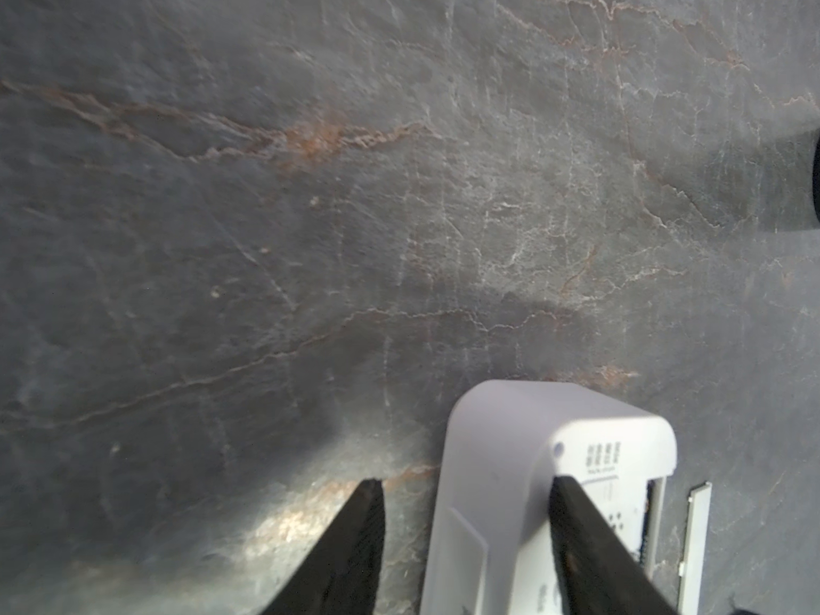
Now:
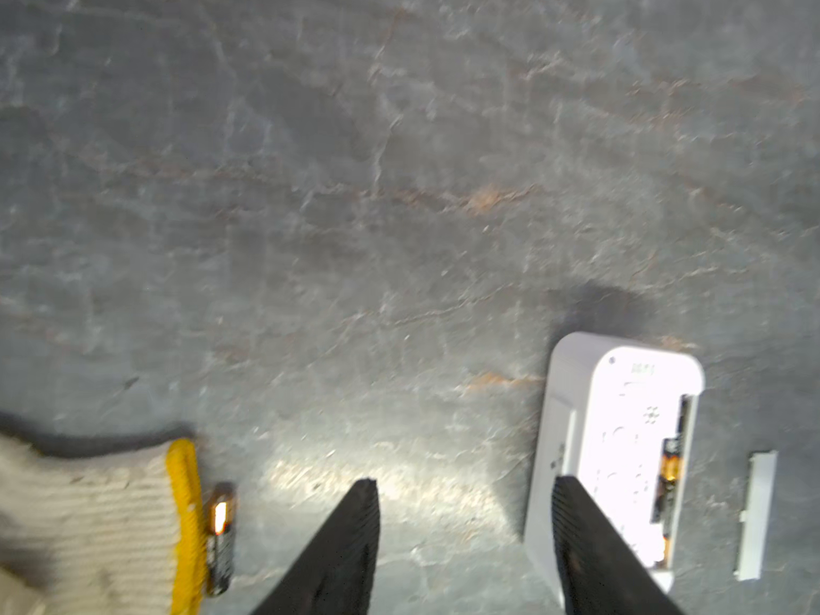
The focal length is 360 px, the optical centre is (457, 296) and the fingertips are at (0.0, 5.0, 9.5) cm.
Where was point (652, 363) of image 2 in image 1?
[616, 440]
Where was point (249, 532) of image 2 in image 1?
out of view
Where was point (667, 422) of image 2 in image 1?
[632, 531]
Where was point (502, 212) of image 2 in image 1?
[350, 169]
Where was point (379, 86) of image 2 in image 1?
out of view
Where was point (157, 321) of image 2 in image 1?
out of view
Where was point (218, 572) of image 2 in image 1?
out of view
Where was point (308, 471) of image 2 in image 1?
out of view
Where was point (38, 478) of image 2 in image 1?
out of view
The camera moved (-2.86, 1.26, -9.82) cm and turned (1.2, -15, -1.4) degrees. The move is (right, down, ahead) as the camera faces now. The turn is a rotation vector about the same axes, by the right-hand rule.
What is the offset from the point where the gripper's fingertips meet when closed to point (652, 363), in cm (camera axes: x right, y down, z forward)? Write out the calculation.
In image 1: (616, 440)
Lens distortion: small
Without the rotation = (616, 440) rotated by (-1.2, 15, 1.4) degrees = (744, 481)
Parallax in y = 481 − 363 = 118 px
Pixels from centre = 481 − 296 = 185 px
Depth = (focal length × move down − pixels from centre × move ahead) ÷ parallax = (360 × 1.26 − 185 × (-9.82)) ÷ 118 = (453.6 − (-1816.7)) ÷ 118 = 2270.3 ÷ 118 = 19.2 cm
Right of the camera ≈ 10.4 cm
Down from the camera ≈ 3.4 cm
Offset = (right, down, depth) − fingertips = (10.4, 3.4, 19.2) − (0.0, 5.0, 9.5) = (10.4, -1.6, 9.7) cm
Would the fingertips close on that exact spot? no
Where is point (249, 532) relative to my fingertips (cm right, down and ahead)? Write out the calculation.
In image 1: out of view, so can't triangulate
Estimated depth ≈ 18.2 cm
Right of the camera ≈ -10.6 cm
Down from the camera ≈ 11.2 cm
Offset = (right, down, depth) − fingertips = (-10.6, 11.2, 18.2) − (0.0, 5.0, 9.5) = (-10.6, 6.2, 8.7) cm
Would the fingertips close on that exact spot? no
